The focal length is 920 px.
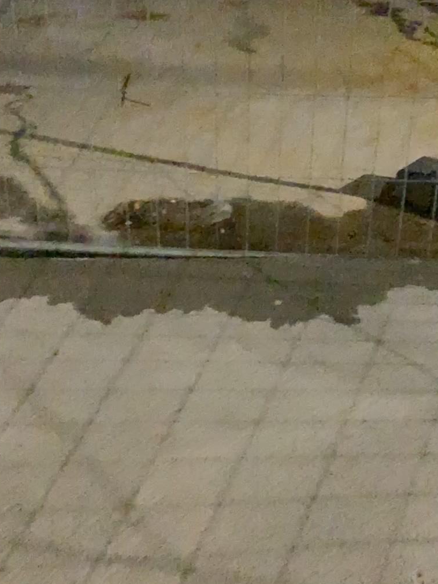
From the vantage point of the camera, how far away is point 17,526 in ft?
6.75

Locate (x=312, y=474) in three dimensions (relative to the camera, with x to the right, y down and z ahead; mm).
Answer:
(221, 431, 2164)

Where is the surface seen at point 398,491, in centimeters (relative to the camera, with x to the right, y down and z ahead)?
(41, 46, 209)

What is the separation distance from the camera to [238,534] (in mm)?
1996

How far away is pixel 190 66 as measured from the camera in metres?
2.99

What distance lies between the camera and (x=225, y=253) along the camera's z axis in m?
3.25

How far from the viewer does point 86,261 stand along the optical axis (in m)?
3.23

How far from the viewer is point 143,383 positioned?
99.8 inches

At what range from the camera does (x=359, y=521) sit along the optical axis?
201 centimetres

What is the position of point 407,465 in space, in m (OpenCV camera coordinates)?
(0.45, 0.41, 2.17)

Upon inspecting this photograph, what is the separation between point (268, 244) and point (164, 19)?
0.87 metres

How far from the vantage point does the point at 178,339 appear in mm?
2729

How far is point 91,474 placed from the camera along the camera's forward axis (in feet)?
7.22

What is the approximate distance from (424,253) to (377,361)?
759 millimetres
